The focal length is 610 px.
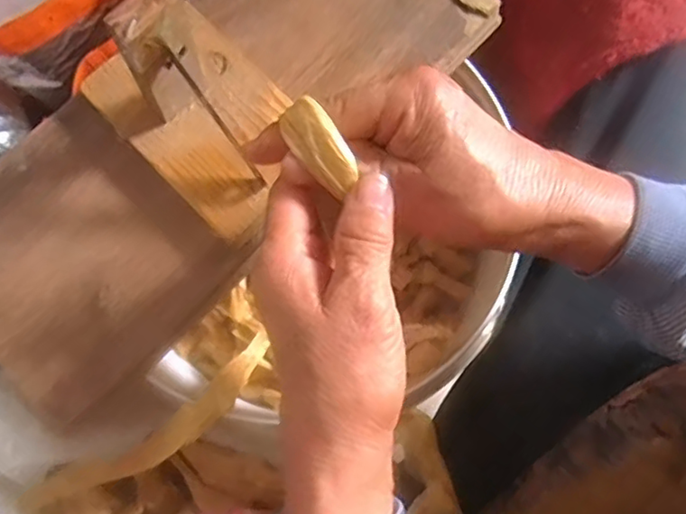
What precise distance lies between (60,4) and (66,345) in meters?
0.286

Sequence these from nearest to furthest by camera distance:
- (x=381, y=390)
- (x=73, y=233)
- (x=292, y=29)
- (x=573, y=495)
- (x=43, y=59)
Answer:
1. (x=381, y=390)
2. (x=573, y=495)
3. (x=73, y=233)
4. (x=292, y=29)
5. (x=43, y=59)

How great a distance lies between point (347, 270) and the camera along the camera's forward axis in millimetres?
235

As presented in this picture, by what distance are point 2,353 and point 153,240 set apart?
108 mm

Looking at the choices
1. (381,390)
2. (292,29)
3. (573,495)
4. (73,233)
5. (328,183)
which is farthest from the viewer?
(292,29)

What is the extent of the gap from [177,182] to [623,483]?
28.7 cm

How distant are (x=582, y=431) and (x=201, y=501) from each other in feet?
0.909

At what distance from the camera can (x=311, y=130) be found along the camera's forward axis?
251mm

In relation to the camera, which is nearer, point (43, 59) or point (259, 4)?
point (259, 4)

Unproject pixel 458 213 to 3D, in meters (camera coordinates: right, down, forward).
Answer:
(0.048, -0.018, 0.253)

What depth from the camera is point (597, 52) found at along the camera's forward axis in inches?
15.76

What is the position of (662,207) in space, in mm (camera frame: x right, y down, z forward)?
(141, -22, 270)

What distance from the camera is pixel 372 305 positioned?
23.2 cm

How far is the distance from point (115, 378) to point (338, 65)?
24.2cm

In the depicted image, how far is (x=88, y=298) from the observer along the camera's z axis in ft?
1.197

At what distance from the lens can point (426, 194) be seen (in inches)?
9.93

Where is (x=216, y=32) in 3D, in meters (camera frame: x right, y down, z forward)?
(-0.080, -0.142, 0.386)

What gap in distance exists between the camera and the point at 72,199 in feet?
1.243

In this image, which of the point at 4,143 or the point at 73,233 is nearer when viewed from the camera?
the point at 73,233

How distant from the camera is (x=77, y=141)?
0.388m

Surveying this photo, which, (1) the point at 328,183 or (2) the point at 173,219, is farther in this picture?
(2) the point at 173,219

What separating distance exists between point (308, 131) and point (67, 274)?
201 mm

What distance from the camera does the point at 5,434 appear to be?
0.337 metres
